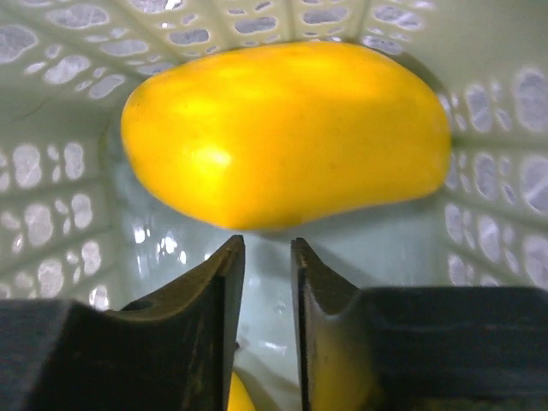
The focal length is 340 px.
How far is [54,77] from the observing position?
119 millimetres

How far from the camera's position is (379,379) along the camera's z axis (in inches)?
1.14

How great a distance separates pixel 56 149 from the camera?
0.136m

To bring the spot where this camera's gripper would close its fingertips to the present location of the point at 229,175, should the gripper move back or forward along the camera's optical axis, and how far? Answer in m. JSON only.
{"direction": "back", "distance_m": 0.040}

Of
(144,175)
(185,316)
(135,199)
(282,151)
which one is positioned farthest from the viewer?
(135,199)

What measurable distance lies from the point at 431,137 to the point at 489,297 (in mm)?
96

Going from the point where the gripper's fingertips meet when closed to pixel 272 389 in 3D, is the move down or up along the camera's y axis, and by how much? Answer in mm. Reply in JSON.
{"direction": "down", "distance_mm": 85}

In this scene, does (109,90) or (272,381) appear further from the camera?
(272,381)

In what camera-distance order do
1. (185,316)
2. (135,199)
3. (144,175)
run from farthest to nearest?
(135,199) → (144,175) → (185,316)

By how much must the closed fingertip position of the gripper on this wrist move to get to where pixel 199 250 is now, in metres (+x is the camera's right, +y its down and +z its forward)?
(-0.038, 0.007, 0.021)

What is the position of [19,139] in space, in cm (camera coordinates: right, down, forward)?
(-9.3, -2.3, 11.9)

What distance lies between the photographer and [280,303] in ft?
0.564

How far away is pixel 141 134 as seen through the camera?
0.403 feet

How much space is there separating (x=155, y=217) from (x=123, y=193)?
0.020m

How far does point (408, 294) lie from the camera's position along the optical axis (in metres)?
0.034

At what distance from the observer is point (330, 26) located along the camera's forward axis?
0.365 ft

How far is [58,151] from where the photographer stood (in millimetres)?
138

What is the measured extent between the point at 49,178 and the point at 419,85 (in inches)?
5.70

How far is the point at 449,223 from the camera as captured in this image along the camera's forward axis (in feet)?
0.458

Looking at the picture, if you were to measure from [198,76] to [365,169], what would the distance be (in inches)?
2.57

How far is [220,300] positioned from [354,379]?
0.190ft

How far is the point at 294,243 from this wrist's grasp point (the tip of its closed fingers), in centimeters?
1.6

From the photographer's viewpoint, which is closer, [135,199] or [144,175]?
[144,175]

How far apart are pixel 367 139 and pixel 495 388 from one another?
0.091m

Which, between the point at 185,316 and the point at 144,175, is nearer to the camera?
the point at 185,316

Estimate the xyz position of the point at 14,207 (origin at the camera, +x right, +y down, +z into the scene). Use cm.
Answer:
(-9.3, 0.2, 11.7)

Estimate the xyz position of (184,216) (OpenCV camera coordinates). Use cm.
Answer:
(-4.8, 0.7, 16.8)
